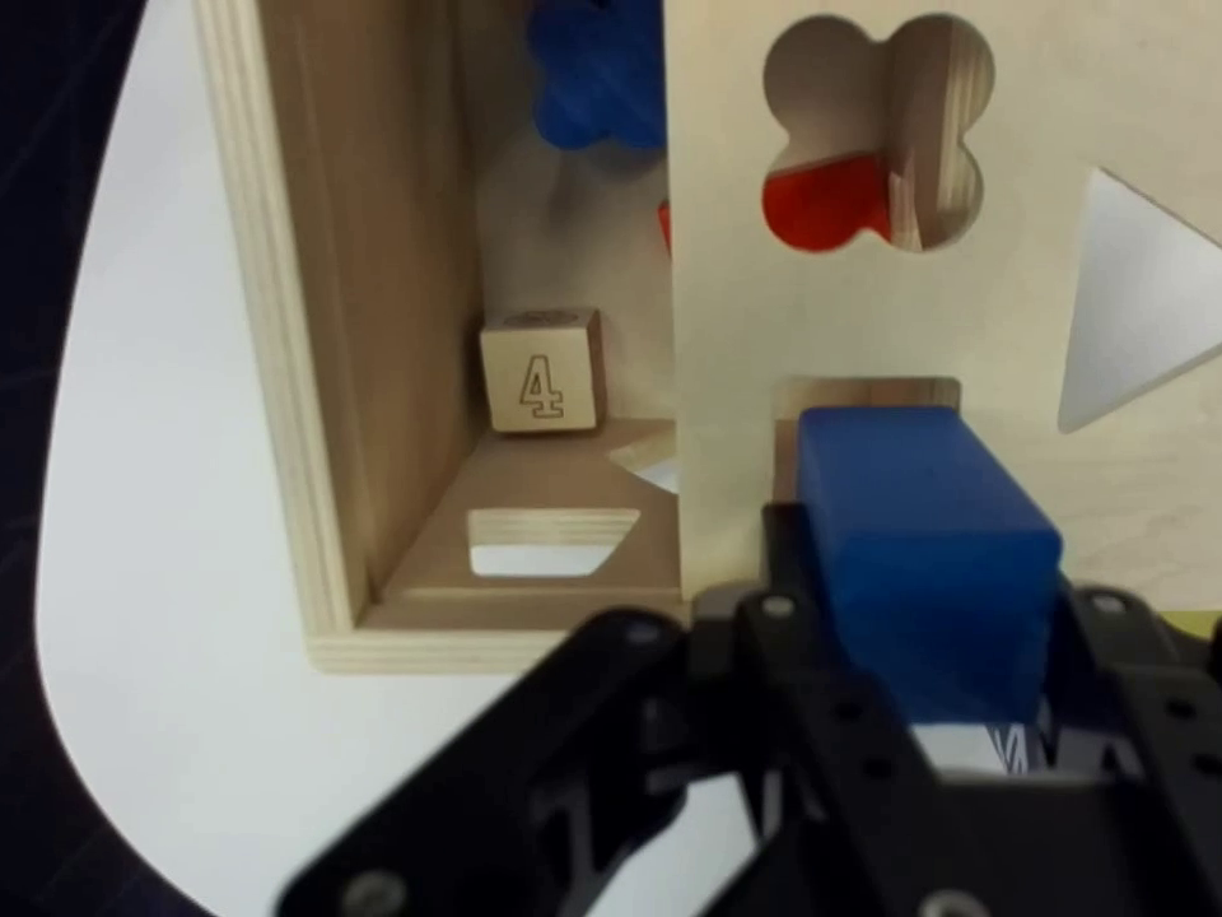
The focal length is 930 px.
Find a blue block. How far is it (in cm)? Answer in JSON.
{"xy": [929, 536], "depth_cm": 12.4}
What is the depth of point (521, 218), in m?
0.28
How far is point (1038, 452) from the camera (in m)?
0.17
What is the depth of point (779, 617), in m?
0.12
